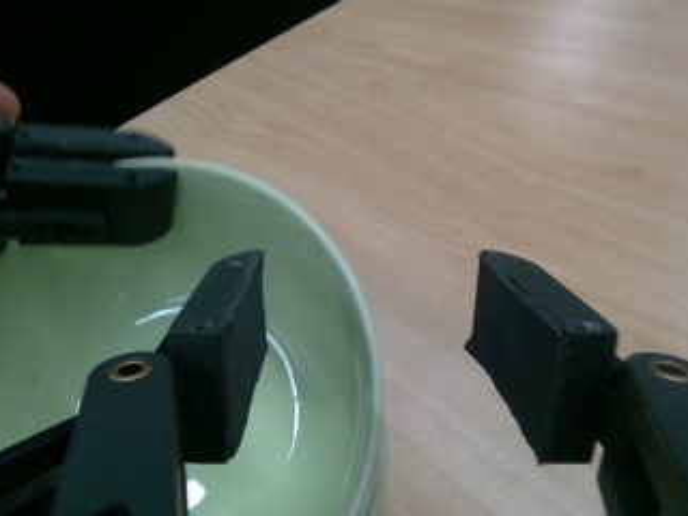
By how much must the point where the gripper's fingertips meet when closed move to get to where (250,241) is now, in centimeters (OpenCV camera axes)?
(-3.5, -1.4, 3.2)

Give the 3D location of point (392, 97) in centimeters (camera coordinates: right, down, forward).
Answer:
(3.9, -12.9, 37.8)

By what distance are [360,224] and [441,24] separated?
10.82 inches

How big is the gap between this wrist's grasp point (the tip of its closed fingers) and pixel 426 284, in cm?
14.2

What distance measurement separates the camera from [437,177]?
305mm

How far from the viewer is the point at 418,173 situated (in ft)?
1.020

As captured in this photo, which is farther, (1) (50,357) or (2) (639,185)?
(2) (639,185)

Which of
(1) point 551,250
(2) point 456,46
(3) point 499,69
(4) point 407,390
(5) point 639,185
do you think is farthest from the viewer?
(2) point 456,46

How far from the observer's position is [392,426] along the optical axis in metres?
0.202

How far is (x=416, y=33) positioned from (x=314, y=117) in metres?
0.155

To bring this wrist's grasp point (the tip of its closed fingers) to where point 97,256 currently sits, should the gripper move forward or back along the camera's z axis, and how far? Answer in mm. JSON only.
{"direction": "forward", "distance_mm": 32}

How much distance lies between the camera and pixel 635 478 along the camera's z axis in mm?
62

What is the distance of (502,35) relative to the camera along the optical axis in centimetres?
41.9

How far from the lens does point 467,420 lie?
19.9 cm

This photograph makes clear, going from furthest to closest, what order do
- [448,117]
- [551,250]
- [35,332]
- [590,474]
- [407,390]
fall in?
[448,117] → [551,250] → [407,390] → [590,474] → [35,332]

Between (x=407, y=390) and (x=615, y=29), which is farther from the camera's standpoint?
(x=615, y=29)

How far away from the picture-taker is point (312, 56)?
44.9 cm

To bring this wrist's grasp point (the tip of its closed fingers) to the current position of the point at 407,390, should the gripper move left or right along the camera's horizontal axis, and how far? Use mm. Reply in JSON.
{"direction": "right", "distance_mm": 23}

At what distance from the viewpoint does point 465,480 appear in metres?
0.184

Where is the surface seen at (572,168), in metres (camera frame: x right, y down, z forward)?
(0.141, -0.055, 0.291)

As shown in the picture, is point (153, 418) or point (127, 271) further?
point (127, 271)

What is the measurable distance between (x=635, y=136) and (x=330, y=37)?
30.0cm

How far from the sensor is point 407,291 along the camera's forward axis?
249mm

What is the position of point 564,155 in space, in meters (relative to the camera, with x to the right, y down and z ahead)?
(0.140, -0.065, 0.300)

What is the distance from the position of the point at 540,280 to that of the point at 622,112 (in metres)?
0.305

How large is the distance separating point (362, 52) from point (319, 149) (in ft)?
0.492
